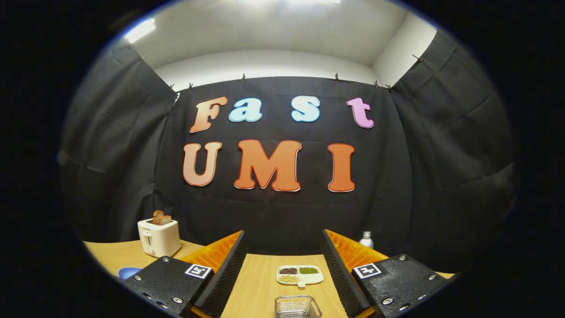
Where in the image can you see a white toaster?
(158, 236)

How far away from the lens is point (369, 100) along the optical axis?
0.92m

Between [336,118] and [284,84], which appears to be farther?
[284,84]

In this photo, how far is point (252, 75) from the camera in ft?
4.10

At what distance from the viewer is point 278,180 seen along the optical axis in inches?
30.70

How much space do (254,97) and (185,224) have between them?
3.389 feet

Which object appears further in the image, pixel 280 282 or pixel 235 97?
pixel 235 97

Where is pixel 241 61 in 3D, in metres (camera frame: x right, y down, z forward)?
(-0.448, -1.220, 1.341)

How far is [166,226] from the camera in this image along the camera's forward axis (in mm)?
446

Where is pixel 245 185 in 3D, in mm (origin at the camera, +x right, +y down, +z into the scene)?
(-193, 157, 782)

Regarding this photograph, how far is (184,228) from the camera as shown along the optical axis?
72.9cm

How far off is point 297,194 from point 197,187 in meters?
0.57

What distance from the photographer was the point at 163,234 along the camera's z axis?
0.39 m

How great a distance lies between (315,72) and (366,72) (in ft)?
2.05

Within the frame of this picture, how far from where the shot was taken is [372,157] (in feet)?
2.58

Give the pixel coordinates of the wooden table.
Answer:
[258, 290]

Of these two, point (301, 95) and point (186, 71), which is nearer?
point (301, 95)

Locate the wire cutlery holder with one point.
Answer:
(297, 313)

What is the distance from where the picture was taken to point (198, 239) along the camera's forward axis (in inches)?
27.62

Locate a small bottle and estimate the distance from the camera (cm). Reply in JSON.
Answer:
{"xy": [366, 239], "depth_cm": 37.2}

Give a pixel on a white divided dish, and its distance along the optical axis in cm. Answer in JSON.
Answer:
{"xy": [300, 274], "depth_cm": 37.1}

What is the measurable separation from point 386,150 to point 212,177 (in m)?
1.02
